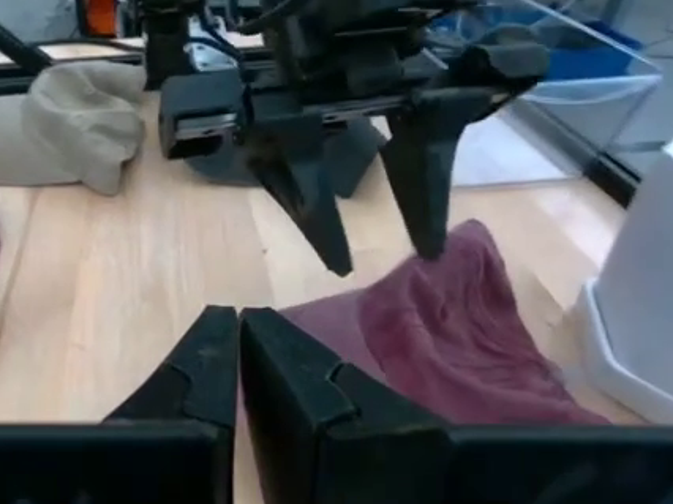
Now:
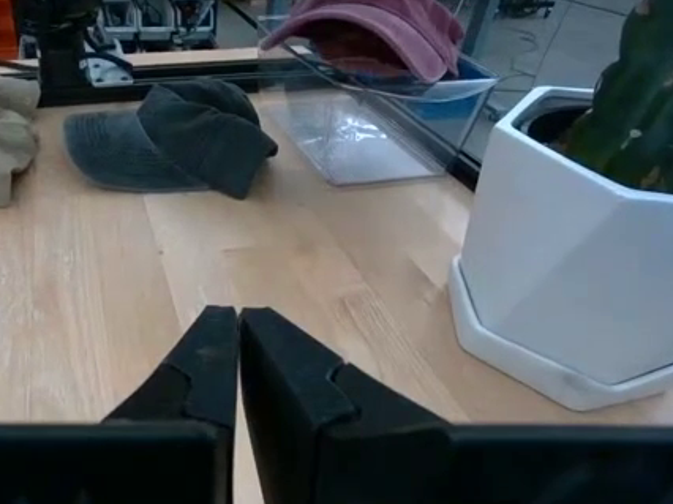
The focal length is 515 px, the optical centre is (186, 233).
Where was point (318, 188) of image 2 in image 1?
hidden
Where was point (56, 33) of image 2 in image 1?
[161, 17]
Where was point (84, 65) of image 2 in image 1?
[188, 48]
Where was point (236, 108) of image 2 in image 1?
hidden
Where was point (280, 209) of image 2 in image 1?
[388, 210]
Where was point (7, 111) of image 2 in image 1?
[114, 97]
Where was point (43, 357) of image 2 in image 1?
[150, 352]
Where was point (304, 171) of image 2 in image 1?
hidden
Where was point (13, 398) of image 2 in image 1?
[123, 390]
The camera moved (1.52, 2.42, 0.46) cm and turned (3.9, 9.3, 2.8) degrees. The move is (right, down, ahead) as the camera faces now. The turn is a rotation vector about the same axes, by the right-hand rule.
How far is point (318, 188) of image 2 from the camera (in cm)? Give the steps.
Match in image 1: hidden, so can't triangulate
Depth ≈ 46.4 cm
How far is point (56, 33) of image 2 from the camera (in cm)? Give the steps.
Match in image 1: (161, 17)
Lens distortion: small
Without the rotation = (161, 17) rotated by (-3.9, -9.3, -2.8) degrees = (68, 56)
Shift in y = 56 − 33 = 23 px
Pixels from centre = 56 − 233 = -177 px
Depth = (focal length × move down − pixels from centre × move ahead) ÷ shift = (515 × 2.42 − (-177) × 0.46) ÷ 23 = (1246.3 − (-81.42)) ÷ 23 = 1327.72 ÷ 23 = 57.7 cm
